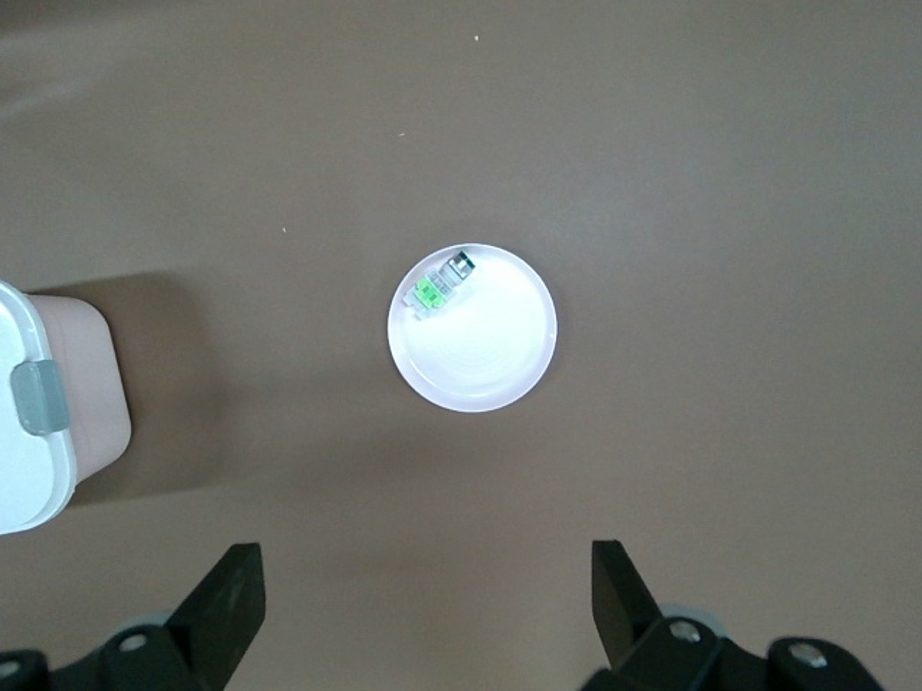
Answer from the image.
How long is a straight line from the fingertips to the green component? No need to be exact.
approx 447 mm
